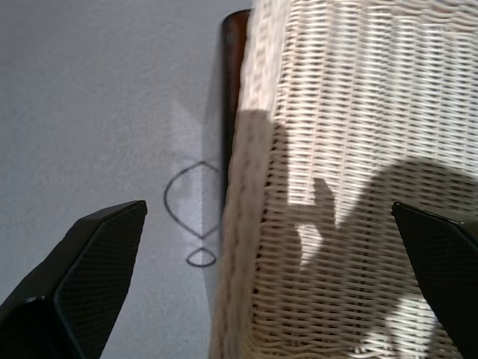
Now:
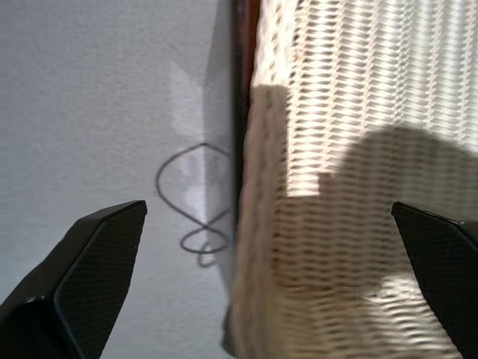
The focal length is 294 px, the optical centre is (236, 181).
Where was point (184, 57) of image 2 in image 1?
[184, 96]
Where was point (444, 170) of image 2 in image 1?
hidden
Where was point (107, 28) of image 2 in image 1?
[113, 68]
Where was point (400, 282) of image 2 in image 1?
[376, 337]
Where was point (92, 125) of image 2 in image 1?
[96, 159]
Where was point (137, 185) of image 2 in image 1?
hidden
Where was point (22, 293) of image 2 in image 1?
on the gripper
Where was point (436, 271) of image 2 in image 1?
on the gripper
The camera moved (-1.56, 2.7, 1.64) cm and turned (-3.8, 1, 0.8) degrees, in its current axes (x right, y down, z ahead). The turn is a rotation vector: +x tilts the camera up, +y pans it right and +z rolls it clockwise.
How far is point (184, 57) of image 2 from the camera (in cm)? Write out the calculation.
Same point in image 1: (184, 96)
Lens distortion: small
With the camera's turn undone = (184, 96) rotated by (3.8, -1, -0.8) degrees = (176, 75)
Shift in y = 75 - 57 = 18 px
Pixels from centre = 75 - 181 = -106 px
Depth = (focal length * move down - pixels from centre * move ahead) / shift = (294 * 2.7 - (-106) * 1.64) / 18 = (793.8 - (-173.84)) / 18 = 967.64 / 18 = 53.8 cm
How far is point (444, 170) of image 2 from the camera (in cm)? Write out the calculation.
Same point in image 1: hidden, so can't triangulate
Estimated depth ~ 20.6 cm
